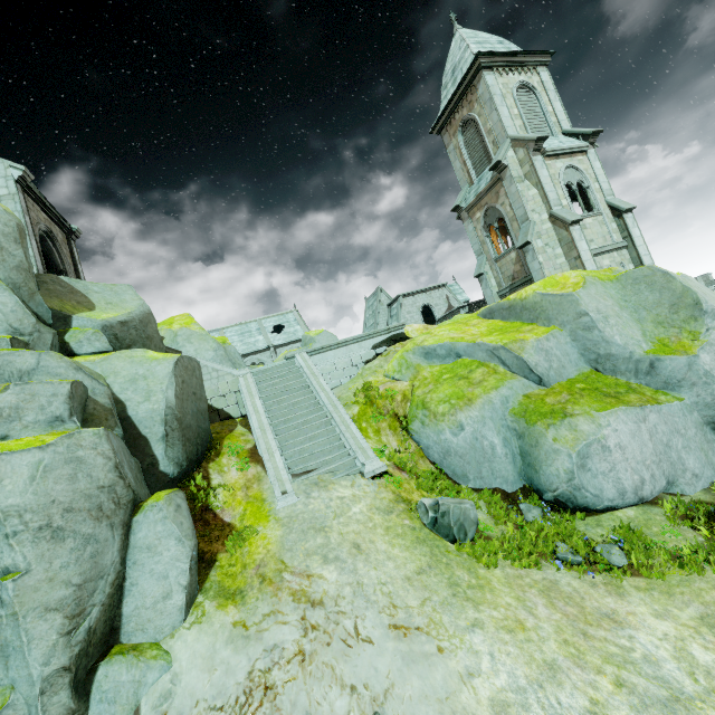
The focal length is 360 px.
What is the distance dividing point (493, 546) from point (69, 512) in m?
8.51

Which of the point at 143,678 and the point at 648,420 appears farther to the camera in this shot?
the point at 648,420

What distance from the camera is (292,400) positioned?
45.0ft

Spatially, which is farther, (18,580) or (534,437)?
(534,437)

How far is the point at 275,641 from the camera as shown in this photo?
6.43 m

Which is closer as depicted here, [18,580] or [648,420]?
[18,580]

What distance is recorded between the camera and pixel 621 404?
410 inches

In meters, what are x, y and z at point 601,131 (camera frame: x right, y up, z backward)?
(13.77, 12.77, -20.17)

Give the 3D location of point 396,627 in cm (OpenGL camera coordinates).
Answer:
(70, -490, -649)

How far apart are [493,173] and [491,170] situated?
0.82m

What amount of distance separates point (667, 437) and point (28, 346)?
1702cm

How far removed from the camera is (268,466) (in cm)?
1064

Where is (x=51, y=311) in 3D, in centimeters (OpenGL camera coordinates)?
(-867, 132, -1014)

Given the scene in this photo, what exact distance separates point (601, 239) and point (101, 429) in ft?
77.5

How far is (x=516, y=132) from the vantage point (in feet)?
67.1

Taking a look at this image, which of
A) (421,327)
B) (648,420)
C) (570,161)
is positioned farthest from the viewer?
(570,161)

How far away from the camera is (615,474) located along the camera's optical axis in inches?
383

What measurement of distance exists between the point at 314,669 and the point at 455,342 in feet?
35.9

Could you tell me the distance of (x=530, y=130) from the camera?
20.8 meters

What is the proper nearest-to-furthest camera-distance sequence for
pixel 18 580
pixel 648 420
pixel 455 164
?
pixel 18 580 → pixel 648 420 → pixel 455 164

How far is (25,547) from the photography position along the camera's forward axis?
536 centimetres

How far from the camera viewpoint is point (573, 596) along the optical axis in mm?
7590

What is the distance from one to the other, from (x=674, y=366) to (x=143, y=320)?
17.1 metres
